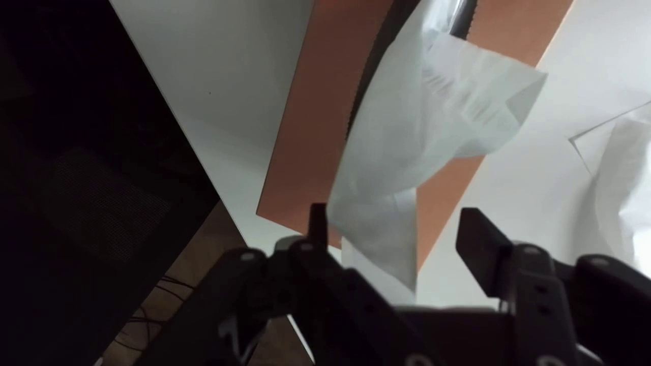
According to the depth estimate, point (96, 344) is 37.1 centimeters from the camera.
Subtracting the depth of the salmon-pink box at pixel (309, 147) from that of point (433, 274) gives 16.2 centimeters.
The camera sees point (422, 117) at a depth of 12.7 centimeters.
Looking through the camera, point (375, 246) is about 12.7 centimeters away.
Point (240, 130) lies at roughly 36.6 centimeters from the camera.
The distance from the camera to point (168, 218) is 47.0 centimeters.
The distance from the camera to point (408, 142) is 12.2 centimeters.
